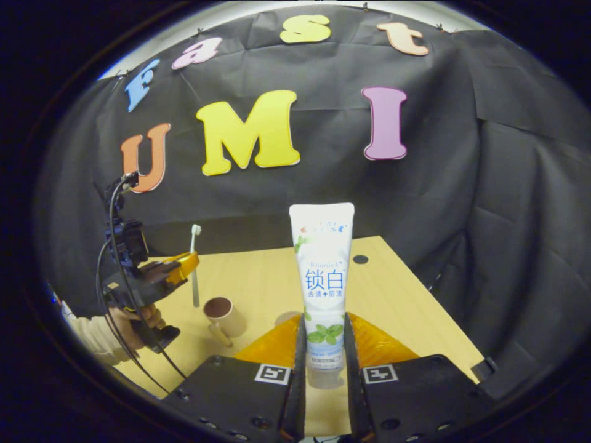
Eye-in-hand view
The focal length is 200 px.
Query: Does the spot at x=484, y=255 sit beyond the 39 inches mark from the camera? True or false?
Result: false
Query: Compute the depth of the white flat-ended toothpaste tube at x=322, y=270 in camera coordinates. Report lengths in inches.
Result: The white flat-ended toothpaste tube at x=322, y=270 has a depth from the camera of 4.6 inches.
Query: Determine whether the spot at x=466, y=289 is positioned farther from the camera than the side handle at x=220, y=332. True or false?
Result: true
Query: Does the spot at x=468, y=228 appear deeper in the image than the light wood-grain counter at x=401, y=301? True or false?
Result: true
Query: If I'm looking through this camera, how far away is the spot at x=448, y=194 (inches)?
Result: Along the camera's viewing axis, the spot at x=448, y=194 is 23.6 inches out.
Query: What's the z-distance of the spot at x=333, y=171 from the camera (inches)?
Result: The distance between the lens and the spot at x=333, y=171 is 24.9 inches.
